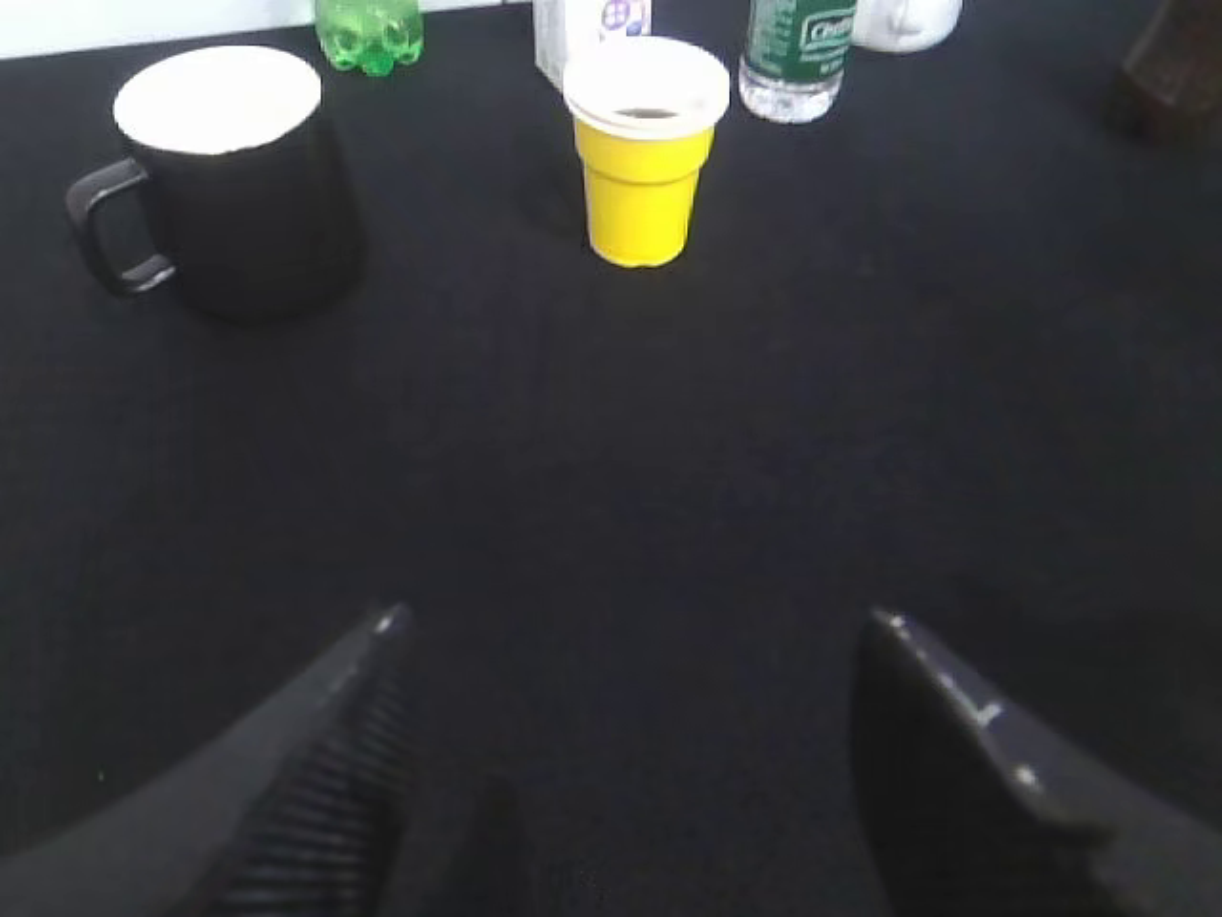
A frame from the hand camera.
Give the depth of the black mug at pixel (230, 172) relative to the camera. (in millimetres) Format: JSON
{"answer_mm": 366}
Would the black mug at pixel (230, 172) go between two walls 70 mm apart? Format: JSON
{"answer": false}
